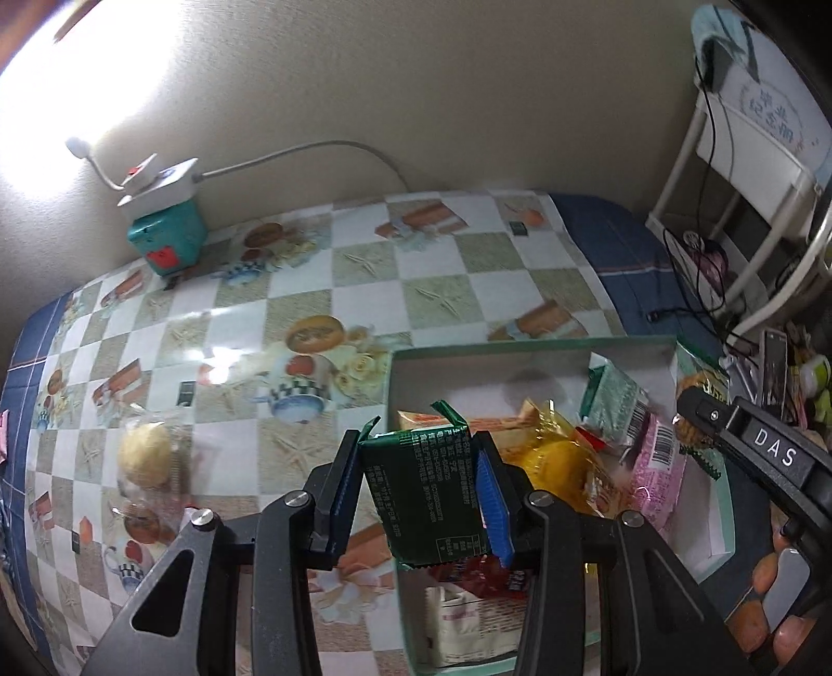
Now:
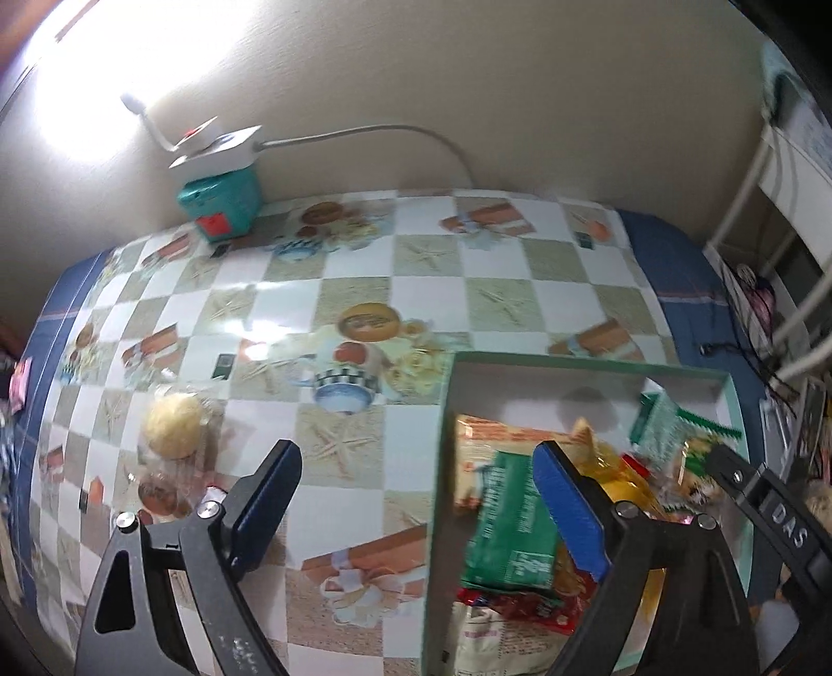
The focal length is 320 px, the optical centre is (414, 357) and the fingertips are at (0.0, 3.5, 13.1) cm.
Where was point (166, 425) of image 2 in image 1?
[140, 456]
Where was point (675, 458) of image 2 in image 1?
[628, 425]
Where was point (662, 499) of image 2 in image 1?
[621, 466]
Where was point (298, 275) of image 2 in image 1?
[245, 298]
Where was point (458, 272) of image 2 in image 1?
[395, 275]
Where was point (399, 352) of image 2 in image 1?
[345, 359]
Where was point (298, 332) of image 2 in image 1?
[250, 352]
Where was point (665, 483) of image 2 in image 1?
[623, 450]
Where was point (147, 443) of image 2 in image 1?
[126, 476]
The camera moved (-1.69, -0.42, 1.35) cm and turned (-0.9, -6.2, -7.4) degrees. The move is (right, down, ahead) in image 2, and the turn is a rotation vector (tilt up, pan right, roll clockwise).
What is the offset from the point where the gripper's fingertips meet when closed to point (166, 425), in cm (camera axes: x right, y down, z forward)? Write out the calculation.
In image 1: (140, 456)
Lens distortion: too large to triangulate
Estimated depth ≈ 18.0 cm
Right of the camera ≈ -18.4 cm
Down from the camera ≈ 5.1 cm
Offset = (right, down, depth) - fingertips = (-18.4, 5.1, 18.0) - (0.0, 3.5, 13.1) = (-18.4, 1.6, 4.9) cm
Is that point where the fingertips would close? no
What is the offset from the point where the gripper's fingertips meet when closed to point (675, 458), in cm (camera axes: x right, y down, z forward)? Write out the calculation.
In image 1: (628, 425)
Lens distortion: too large to triangulate
Estimated depth ≈ 17.1 cm
Right of the camera ≈ 19.5 cm
Down from the camera ≈ 7.6 cm
Offset = (right, down, depth) - fingertips = (19.5, 7.6, 17.1) - (0.0, 3.5, 13.1) = (19.5, 4.1, 4.0) cm
Is that point where the fingertips would close? no
